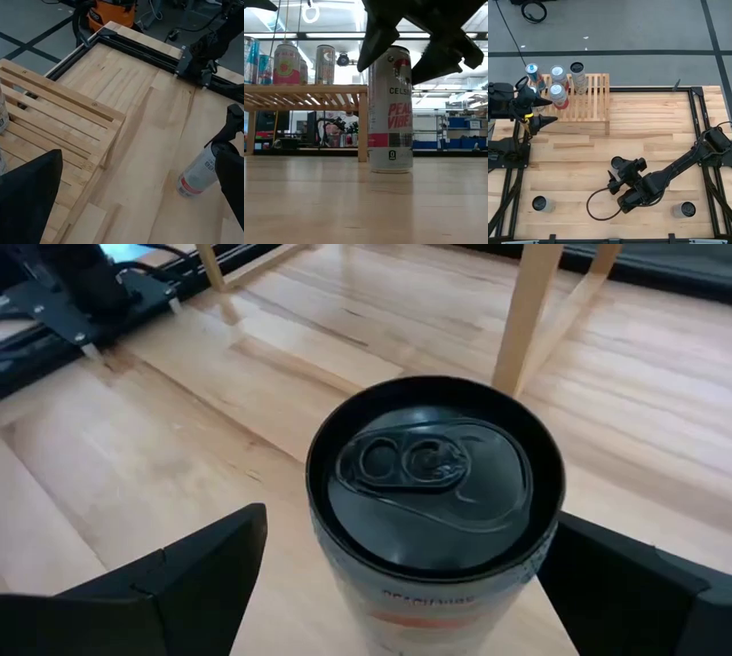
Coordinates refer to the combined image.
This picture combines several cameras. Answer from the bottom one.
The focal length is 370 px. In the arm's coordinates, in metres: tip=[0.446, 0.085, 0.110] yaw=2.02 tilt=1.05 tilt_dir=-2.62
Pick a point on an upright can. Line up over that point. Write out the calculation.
Upright can: pixel (435, 502)
Where the gripper would land: (398, 514)
Gap right in the image ~ 0.009 m
Gap up in the image ~ -0.010 m (measured in the arm's xy plane; from this camera angle, the point appears above the landing spot)
Image right, in the arm's axes = (cos(yaw), sin(yaw)) = (cos(2.02), sin(2.02)) = (-0.434, 0.901)
Image up, in the arm's axes = (-sin(yaw), cos(yaw)) = (-0.901, -0.434)
Move = gap right * image right + gap up * image up = 0.009 * (-0.434, 0.901) + (-0.010) * (-0.901, -0.434) = (0.005, 0.012) m
New position = tip + move = (0.446, 0.085) + (0.005, 0.012) = (0.451, 0.097) m
Distance to move = sqrt(0.005**2 + 0.012**2) = 0.013 m
Lined up before the move (within 0.02 m)? 0.013 < 0.02, so yes
